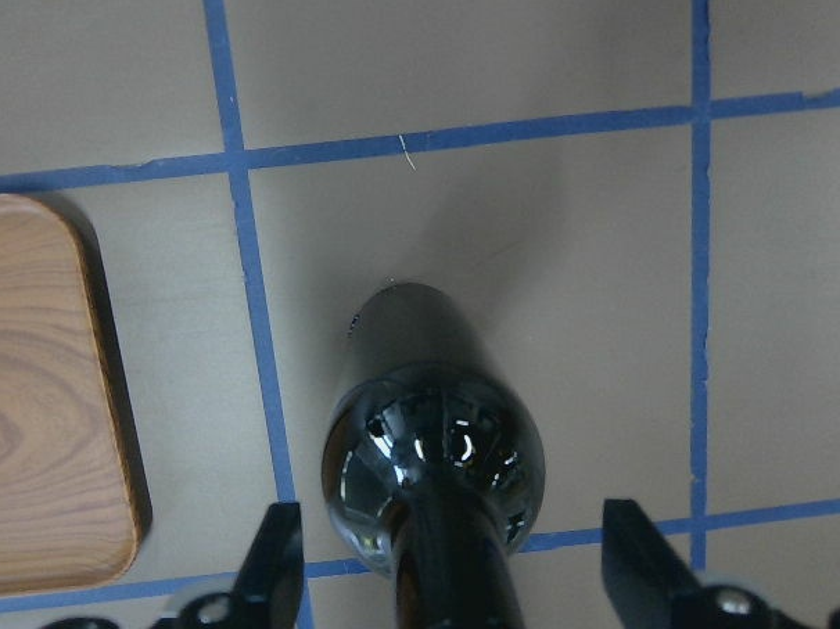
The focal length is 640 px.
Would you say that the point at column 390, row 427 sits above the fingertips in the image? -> Yes.
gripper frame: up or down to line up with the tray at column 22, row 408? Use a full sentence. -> For pointing at the tray at column 22, row 408, the required vertical shift in the gripper's frame is down.
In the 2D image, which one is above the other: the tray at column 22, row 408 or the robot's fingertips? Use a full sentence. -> In the 2D image, the tray at column 22, row 408 is above the robot's fingertips.
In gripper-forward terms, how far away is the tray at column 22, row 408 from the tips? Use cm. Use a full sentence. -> Counting only the direction the gripper points, the tray at column 22, row 408 is ahead of the jaw tips by 18.7 centimetres.
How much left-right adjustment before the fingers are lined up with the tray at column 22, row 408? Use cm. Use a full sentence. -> The left/right displacement of the tray at column 22, row 408 relative to the tool tip is 21.8 centimetres left.
